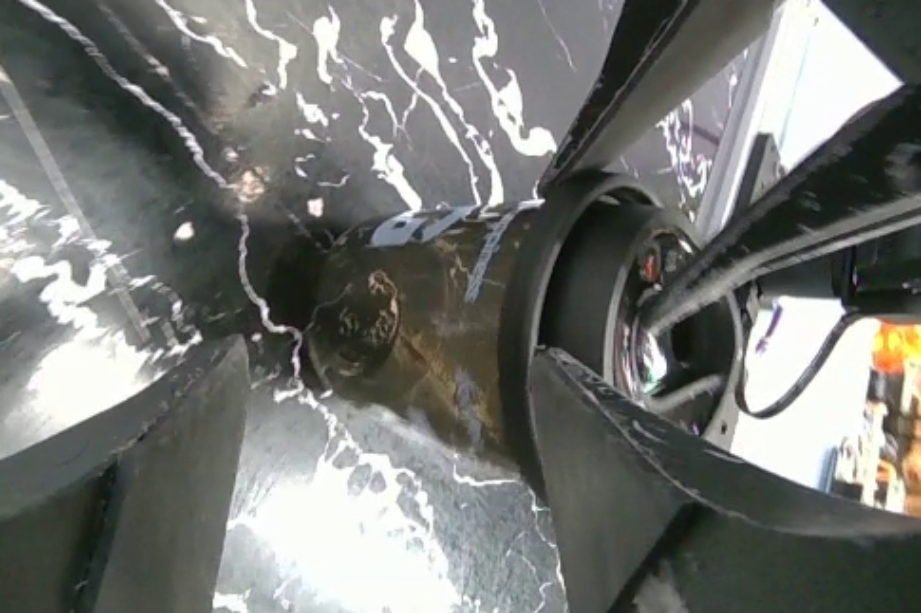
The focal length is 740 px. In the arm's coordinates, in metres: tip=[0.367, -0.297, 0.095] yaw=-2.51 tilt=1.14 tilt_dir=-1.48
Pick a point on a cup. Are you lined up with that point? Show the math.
Cup: pixel (430, 321)
Going straight down, the gripper lands at: (175, 340)
Gap right in the image ≈ 0.036 m
Gap up in the image ≈ 0.007 m
Image right, in the arm's axes = (cos(yaw), sin(yaw)) = (cos(-2.51), sin(-2.51)) = (-0.807, -0.590)
Image up, in the arm's axes = (-sin(yaw), cos(yaw)) = (0.590, -0.807)
Move = gap right × image right + gap up × image up = 0.036 × (-0.807, -0.590) + 0.007 × (0.590, -0.807) = (-0.025, -0.027) m
Target = tip + move = (0.367, -0.297) + (-0.025, -0.027) = (0.342, -0.324) m
Distance to move = √((-0.025)² + (-0.027)²) = 0.037 m
Lined up (within 0.02 m)? 0.037 ≥ 0.02, so no
